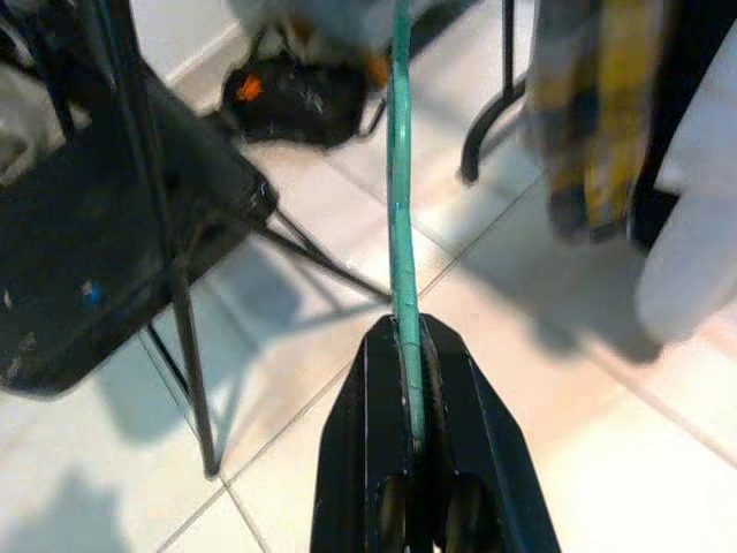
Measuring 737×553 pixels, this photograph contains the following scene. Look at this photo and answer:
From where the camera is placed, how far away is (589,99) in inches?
18.92

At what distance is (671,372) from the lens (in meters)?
0.68

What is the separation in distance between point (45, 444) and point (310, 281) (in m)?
0.60

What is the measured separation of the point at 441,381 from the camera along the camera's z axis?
2.95 inches

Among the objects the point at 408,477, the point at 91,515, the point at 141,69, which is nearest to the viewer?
the point at 408,477

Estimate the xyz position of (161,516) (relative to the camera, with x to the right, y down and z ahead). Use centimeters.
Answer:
(-35.0, 41.8, 78.8)

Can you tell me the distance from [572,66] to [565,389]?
0.47 metres

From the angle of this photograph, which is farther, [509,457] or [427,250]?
[427,250]

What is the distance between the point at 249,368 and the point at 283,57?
72.9 cm

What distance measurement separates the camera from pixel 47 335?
519mm

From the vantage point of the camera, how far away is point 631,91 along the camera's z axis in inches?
17.74

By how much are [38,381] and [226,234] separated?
25.9cm

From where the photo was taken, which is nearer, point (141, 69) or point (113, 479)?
point (141, 69)

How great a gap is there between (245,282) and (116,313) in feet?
1.41

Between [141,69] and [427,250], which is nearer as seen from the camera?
[141,69]

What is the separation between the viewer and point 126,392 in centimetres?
90.9

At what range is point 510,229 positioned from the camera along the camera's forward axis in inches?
33.61

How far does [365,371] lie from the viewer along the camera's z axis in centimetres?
7.7

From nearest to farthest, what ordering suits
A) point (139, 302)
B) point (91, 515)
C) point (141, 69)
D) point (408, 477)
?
1. point (408, 477)
2. point (141, 69)
3. point (139, 302)
4. point (91, 515)

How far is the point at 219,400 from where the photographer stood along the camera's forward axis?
850 mm

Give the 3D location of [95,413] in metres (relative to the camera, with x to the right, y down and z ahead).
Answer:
(-0.531, 0.279, 0.905)

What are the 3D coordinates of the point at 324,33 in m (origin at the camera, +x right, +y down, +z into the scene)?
(-0.097, -0.512, 1.020)

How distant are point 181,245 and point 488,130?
664mm
